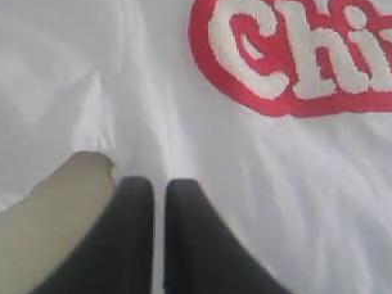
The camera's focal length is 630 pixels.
<question>Which is nearest the camera out of the spot at pixel (289, 270) and the spot at pixel (121, 290)?</question>
<answer>The spot at pixel (121, 290) is in front.</answer>
<question>Estimate the true distance between the shirt located at (344, 230) and the spot at pixel (289, 270).</question>
<answer>That's roughly 0.04 m.</answer>
<question>how far the spot at pixel (76, 49) from the spot at pixel (330, 208)</question>
<answer>Straight line: 0.16 m.</answer>
<question>How do the spot at pixel (215, 288) and the shirt located at (344, 230) compare, which is closer to the camera?</question>
<answer>The spot at pixel (215, 288), I think.</answer>
<question>The spot at pixel (336, 126) — depth?</question>
<answer>0.37 m, roughly.</answer>
<question>dist the spot at pixel (215, 288) to the spot at pixel (244, 192)?</question>
<answer>Straight line: 0.25 m.</answer>
